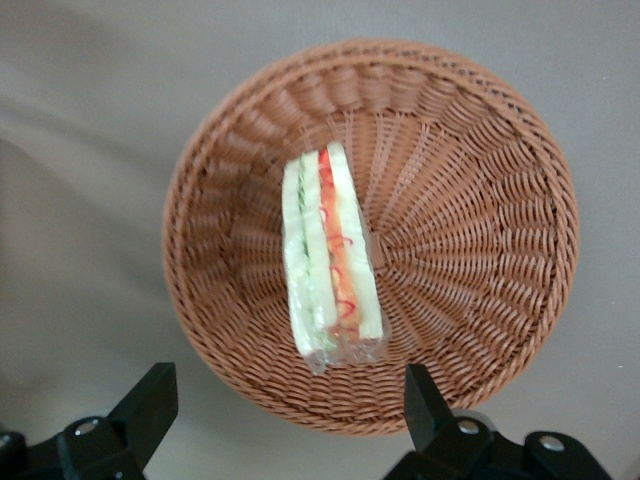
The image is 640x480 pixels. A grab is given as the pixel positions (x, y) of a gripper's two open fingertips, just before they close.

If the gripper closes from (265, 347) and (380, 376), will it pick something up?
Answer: No

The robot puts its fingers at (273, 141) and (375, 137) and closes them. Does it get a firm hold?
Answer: No

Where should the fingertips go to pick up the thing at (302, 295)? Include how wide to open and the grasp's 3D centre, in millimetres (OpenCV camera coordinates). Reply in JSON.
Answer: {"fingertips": [[274, 293], [397, 319]], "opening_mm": 75, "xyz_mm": [8, 37, 231]}

